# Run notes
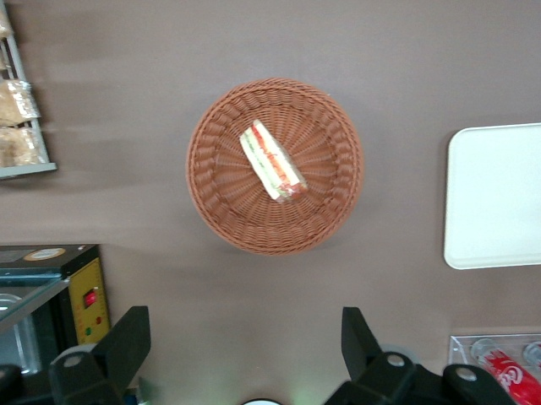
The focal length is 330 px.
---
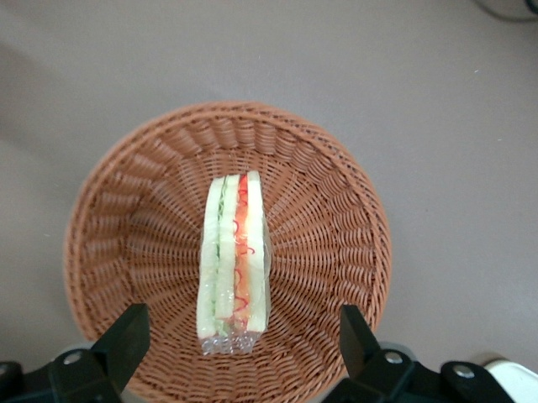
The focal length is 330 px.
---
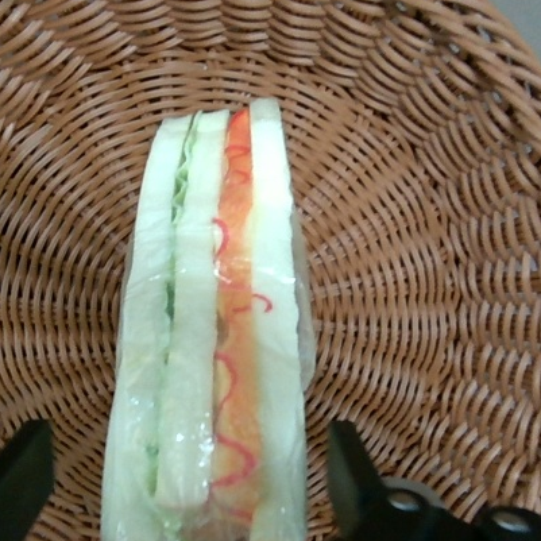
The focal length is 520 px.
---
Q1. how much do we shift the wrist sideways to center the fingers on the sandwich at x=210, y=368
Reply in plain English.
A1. Roughly 0.7 centimetres right for the sandwich at x=210, y=368.

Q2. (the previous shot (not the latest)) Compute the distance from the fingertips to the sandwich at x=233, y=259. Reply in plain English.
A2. Looks like 8.2 centimetres.

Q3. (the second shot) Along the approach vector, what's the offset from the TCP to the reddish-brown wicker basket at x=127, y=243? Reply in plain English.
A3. Around 16.5 centimetres forward.

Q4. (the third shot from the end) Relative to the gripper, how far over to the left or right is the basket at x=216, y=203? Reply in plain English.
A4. Maybe 8.6 centimetres left.

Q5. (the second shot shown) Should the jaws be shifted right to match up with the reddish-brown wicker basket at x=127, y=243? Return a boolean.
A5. False

